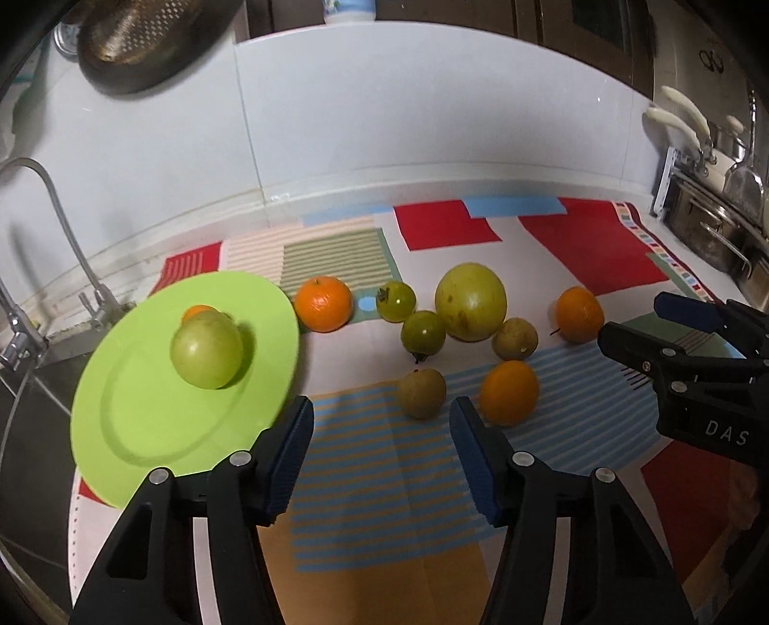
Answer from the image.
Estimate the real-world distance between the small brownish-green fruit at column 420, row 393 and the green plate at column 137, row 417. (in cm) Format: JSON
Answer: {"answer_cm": 20.2}
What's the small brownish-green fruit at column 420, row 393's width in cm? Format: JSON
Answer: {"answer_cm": 2.6}
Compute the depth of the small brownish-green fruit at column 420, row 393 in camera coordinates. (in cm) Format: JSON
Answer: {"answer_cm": 14.9}
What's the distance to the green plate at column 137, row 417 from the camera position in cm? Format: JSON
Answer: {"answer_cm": 15.4}
